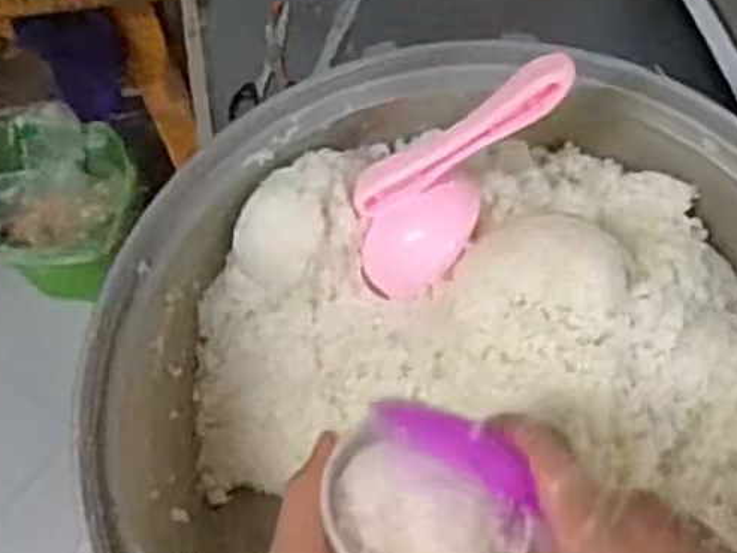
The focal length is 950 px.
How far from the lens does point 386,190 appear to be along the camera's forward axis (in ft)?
2.00

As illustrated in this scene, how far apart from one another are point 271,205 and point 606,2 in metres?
0.51

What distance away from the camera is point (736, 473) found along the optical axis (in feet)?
1.82

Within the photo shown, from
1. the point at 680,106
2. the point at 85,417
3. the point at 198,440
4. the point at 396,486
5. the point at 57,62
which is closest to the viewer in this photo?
the point at 396,486

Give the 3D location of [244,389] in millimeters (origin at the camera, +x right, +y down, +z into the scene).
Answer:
(-85, 78, 667)

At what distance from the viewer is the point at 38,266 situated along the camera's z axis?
1.51 metres

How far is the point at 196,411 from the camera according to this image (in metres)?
0.67

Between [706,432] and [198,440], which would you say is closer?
[706,432]

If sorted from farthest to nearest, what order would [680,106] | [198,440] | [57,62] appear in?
[57,62], [198,440], [680,106]

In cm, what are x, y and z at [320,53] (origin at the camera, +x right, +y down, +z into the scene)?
(-4.4, -21.0, 89.6)

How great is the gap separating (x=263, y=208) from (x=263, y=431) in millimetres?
159

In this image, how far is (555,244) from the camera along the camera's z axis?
578mm

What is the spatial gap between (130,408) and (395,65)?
0.919ft

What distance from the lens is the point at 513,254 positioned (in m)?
0.58

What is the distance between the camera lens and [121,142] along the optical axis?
150.5cm

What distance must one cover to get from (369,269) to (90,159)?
3.244ft

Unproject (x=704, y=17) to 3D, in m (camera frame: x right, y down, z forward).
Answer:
(0.288, -0.223, 0.787)

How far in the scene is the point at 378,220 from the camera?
0.62 metres

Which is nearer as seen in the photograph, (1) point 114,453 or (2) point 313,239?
(1) point 114,453

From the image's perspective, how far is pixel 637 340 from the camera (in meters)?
0.57

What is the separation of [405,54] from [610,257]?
198 millimetres

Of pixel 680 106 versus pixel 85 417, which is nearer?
pixel 85 417

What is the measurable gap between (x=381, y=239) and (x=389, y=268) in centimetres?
2.0
